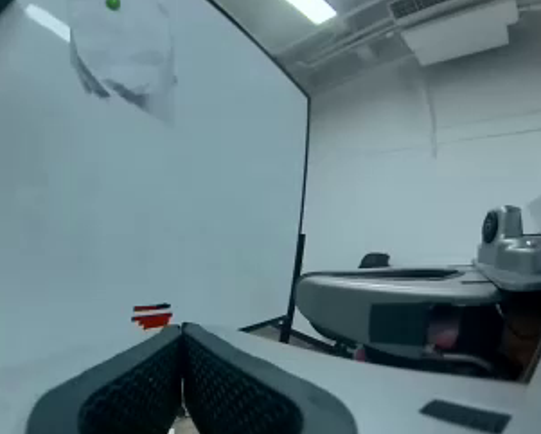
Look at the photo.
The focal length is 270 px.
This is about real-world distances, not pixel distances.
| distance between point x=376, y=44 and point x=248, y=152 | 285 cm |
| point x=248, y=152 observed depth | 79 cm |
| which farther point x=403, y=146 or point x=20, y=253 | point x=403, y=146 |
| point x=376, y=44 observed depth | 274 cm |
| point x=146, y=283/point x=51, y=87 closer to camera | point x=51, y=87 |
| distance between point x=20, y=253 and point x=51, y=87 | 28 cm |
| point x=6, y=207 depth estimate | 27 cm |
